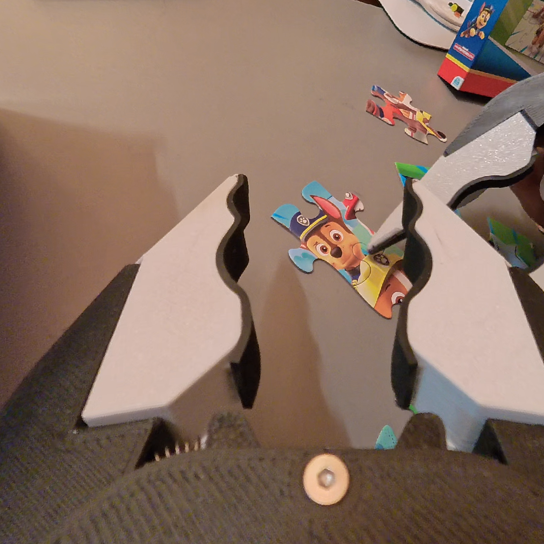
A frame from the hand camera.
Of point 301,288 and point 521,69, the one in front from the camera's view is point 301,288.
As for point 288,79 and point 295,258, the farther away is point 288,79.
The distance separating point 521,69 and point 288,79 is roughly 24.7 centimetres.
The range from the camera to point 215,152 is 21.7 centimetres.
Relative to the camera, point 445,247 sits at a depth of 9.2 centimetres.
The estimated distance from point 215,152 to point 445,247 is 15.9 centimetres.
